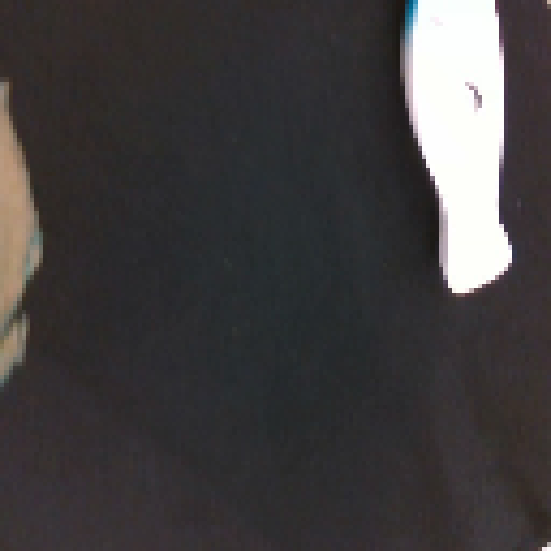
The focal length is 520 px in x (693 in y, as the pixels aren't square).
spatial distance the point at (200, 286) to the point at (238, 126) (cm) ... 5.3
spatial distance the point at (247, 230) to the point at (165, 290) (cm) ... 3.9
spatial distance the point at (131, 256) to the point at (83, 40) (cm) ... 6.3
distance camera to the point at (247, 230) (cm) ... 21.4
